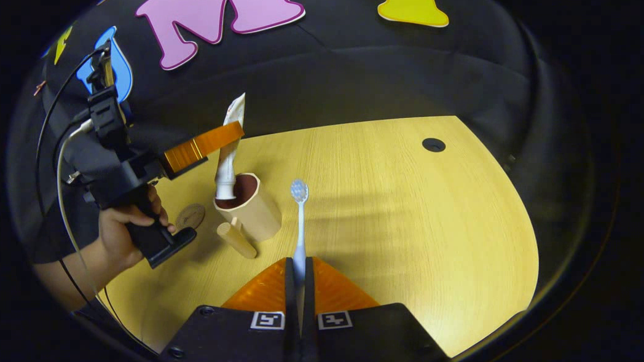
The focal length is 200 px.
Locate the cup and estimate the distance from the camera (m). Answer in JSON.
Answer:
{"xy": [248, 207], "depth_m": 0.240}

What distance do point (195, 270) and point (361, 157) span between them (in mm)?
400

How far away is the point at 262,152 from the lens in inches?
19.24

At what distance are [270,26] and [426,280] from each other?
0.526 m

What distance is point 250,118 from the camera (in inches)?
18.71

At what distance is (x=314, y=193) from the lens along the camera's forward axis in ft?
1.135

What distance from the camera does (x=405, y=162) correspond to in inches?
13.87

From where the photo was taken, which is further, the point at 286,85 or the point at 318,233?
the point at 286,85

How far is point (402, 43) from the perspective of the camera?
0.284m

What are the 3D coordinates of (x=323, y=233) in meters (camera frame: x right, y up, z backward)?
(0.004, -0.087, -0.283)

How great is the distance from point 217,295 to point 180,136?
0.569m

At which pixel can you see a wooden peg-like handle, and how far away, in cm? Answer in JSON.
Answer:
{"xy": [236, 240], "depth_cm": 21.8}

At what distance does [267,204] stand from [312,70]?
1.049 feet

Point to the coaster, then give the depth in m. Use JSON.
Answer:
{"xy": [190, 216], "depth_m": 0.363}

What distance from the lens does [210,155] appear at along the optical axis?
0.551 metres

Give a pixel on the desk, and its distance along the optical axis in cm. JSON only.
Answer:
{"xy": [425, 223], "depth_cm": 25.4}

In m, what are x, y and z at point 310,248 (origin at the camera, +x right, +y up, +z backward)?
(-0.015, -0.110, -0.268)

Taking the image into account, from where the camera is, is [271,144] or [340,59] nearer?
[340,59]

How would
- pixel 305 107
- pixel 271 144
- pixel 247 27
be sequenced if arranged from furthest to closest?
pixel 271 144
pixel 305 107
pixel 247 27

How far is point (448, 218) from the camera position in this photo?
24.8cm

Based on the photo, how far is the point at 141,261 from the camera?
0.271 meters

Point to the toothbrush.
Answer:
[299, 223]
